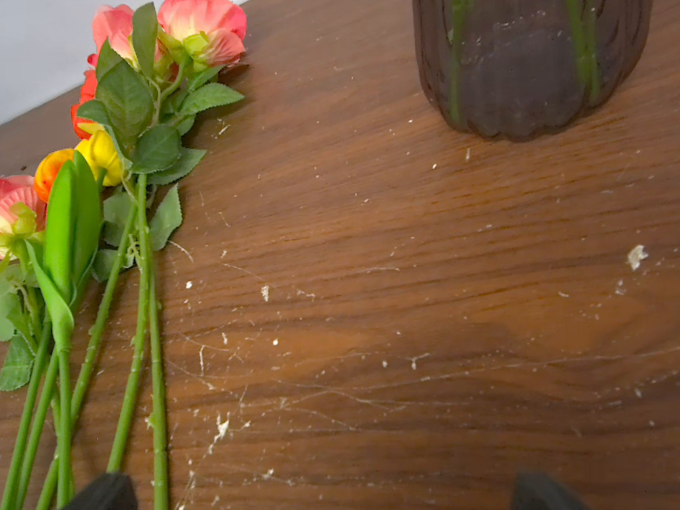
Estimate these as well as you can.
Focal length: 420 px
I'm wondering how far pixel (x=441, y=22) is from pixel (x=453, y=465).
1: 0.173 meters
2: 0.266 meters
1
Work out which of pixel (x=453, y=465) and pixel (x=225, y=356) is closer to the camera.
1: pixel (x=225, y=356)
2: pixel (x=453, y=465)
2
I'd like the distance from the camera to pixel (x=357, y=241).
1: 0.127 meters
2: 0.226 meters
2
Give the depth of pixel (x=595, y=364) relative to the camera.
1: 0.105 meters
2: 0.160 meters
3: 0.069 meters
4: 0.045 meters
2
